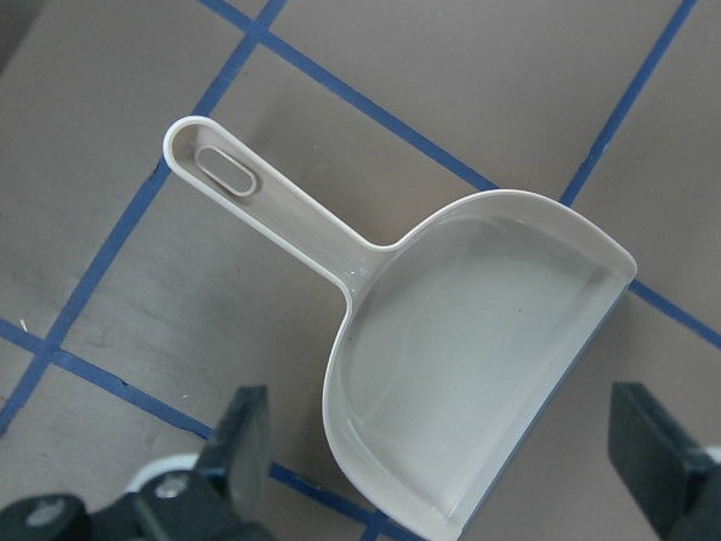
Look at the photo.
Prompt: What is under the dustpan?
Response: A grey surface with blue lines

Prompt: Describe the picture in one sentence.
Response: An empty white dustpan lies on a grey surface marked with a grid of blue lines, with dark gripper fingers at the bottom edge.

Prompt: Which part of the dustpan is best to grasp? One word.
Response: Handle

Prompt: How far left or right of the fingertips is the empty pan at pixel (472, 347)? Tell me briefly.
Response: 0.035 m right, roughly.

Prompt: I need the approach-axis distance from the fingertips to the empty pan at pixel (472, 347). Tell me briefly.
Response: Close to 0.224 m.

